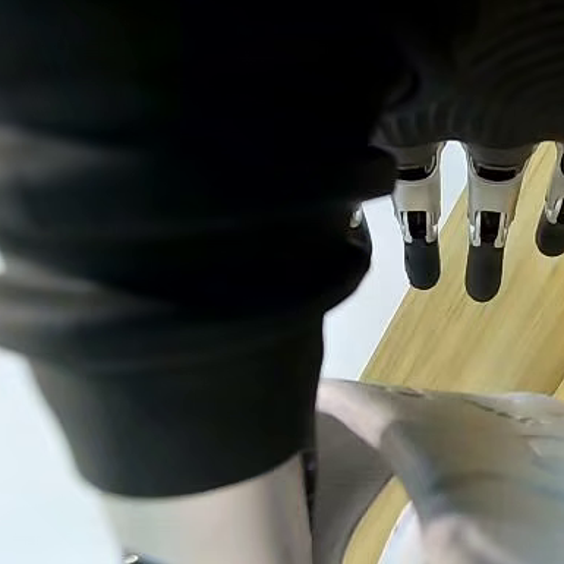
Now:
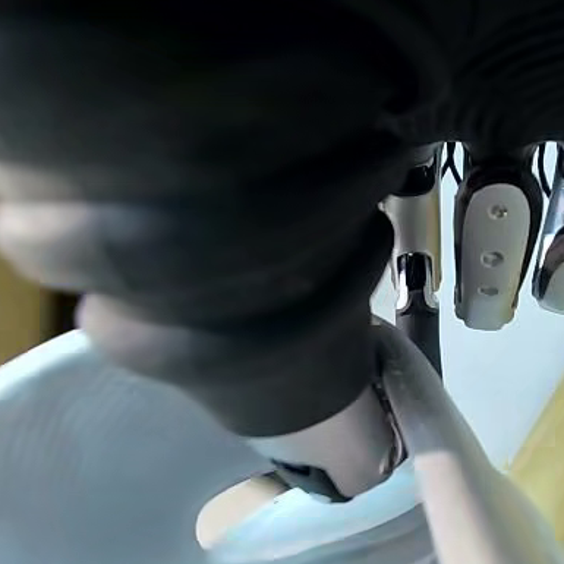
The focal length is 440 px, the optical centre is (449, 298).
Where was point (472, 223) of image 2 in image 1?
moved
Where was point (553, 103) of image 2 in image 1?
on the gripper
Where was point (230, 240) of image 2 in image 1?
on the gripper
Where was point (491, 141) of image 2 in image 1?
on the gripper
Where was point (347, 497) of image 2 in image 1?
on the gripper
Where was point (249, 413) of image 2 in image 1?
on the gripper
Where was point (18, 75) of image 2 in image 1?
on the gripper
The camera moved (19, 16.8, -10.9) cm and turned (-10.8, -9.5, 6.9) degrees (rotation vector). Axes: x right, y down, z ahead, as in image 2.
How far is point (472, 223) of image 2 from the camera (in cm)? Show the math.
Same point in image 1: it moved, so can't triangulate
Depth ≈ 9.7 cm
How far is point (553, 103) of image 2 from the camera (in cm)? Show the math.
Same point in image 1: it moves with the camera, so can't triangulate
Depth ≈ 6.2 cm
